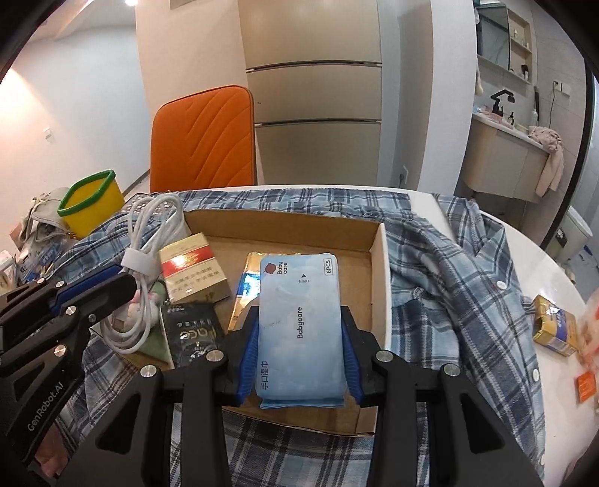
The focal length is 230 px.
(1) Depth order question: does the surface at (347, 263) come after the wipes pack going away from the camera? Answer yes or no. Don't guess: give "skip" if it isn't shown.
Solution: Yes.
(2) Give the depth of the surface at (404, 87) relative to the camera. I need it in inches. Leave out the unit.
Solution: 37.6
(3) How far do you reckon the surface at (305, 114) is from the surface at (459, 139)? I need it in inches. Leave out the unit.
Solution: 29.2
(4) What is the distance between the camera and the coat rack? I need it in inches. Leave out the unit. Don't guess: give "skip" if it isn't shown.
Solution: skip
